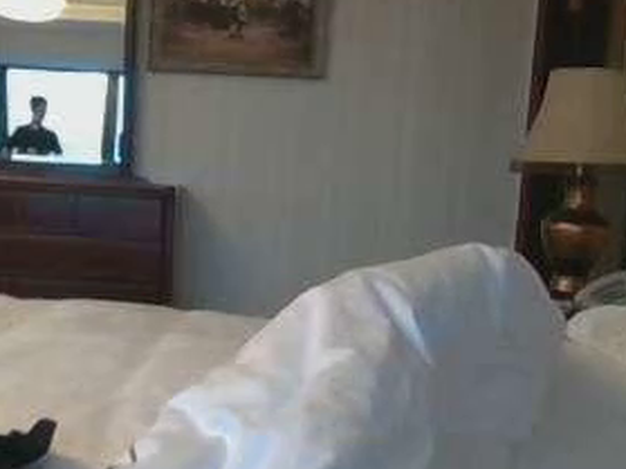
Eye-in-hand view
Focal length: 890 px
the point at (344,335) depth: 2 feet
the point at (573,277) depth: 10 feet
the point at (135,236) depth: 12 feet
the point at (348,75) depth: 13 feet
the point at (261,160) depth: 13 feet
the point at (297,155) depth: 13 feet
